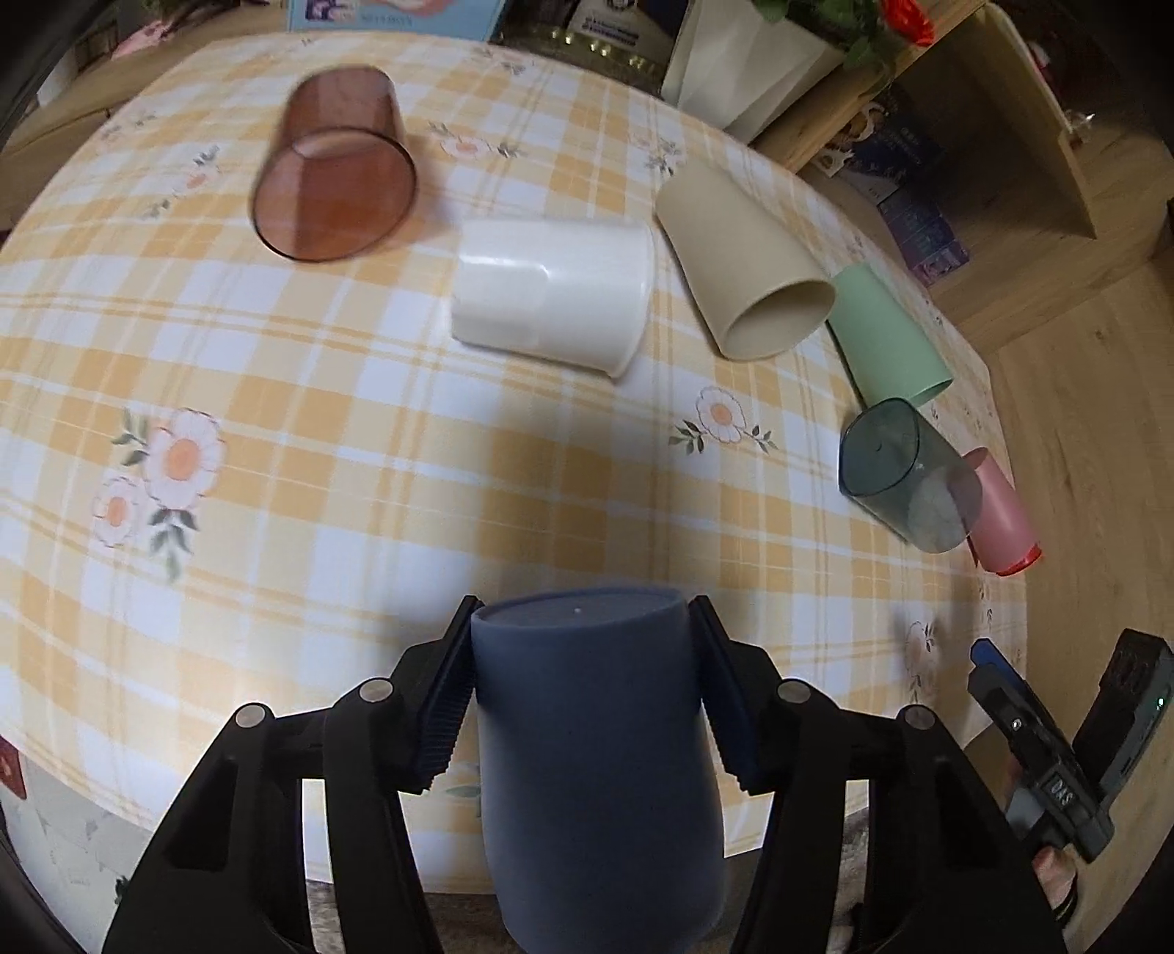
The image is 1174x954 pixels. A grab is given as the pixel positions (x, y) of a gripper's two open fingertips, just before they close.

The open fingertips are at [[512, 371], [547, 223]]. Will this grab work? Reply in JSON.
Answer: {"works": true}

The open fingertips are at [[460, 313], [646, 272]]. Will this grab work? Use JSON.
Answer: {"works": false, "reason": "slips"}

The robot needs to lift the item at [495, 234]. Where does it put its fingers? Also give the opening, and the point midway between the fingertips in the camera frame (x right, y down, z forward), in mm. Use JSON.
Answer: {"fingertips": [[441, 244], [646, 351]], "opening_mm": 89, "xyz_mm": [-15, -71, 155]}

